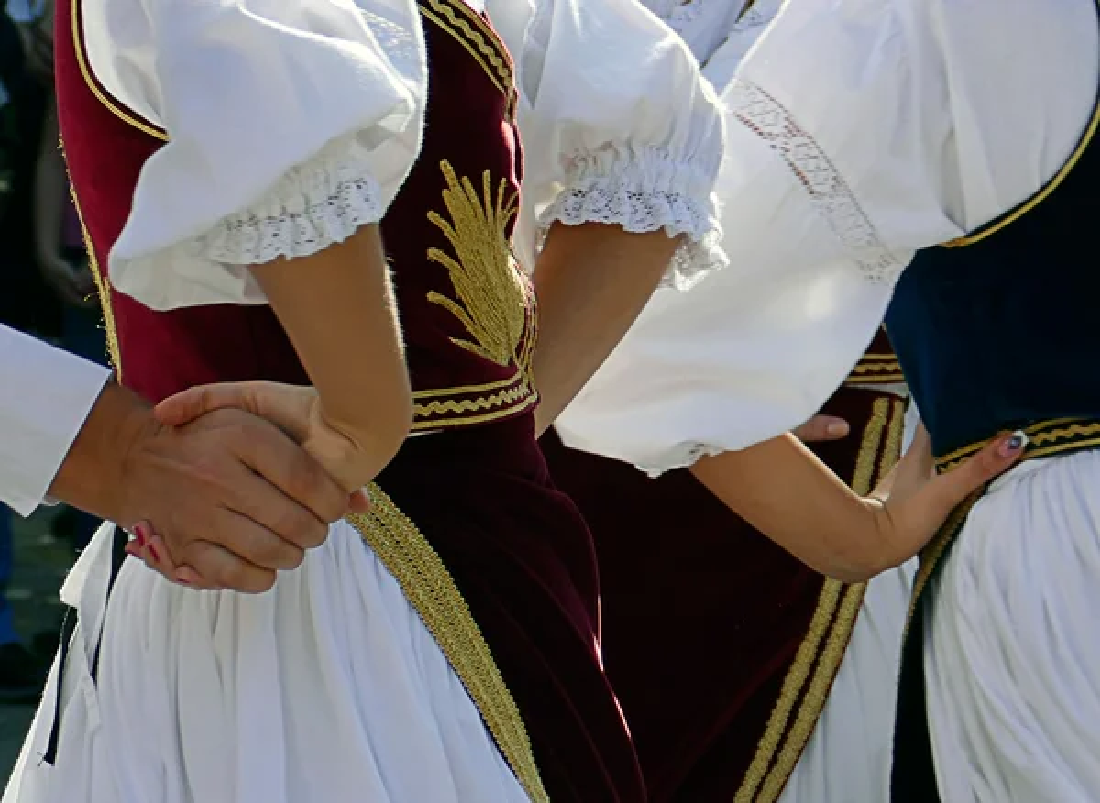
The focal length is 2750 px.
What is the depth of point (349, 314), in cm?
131.6
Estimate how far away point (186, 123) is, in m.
1.28
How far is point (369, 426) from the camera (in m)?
1.35
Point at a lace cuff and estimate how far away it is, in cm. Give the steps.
Location: (261, 235)
Endpoints: (136, 297), (371, 176)
Span in pixels = sqrt((371 - 136)^2 + (297 - 176)^2) = 264 px
Actual span ≈ 12.6 cm
Depth = focal length * actual span / span in pixels = 2750 * 12.6 / 264 = 131.2 cm
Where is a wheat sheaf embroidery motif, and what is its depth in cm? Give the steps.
Location: (481, 266)
Endpoints: (448, 162), (497, 363)
Span in pixels = sqrt((497 - 448)^2 + (363 - 162)^2) = 207 px
Actual span ≈ 11.6 cm
Depth = focal length * actual span / span in pixels = 2750 * 11.6 / 207 = 154.1 cm
